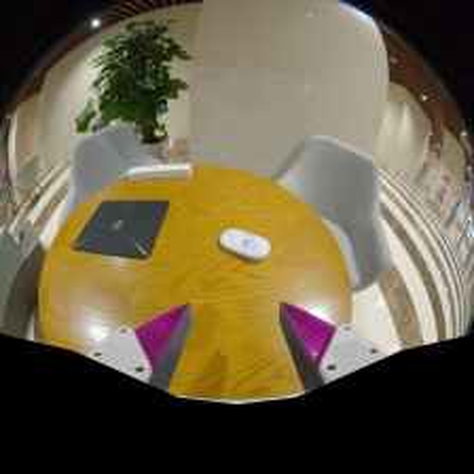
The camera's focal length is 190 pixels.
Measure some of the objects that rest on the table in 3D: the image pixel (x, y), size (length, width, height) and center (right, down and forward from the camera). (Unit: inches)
white oval device: [250, 246]; [3.8, 2.0, 1.1]; [0.6, 0.7, 14.8] in

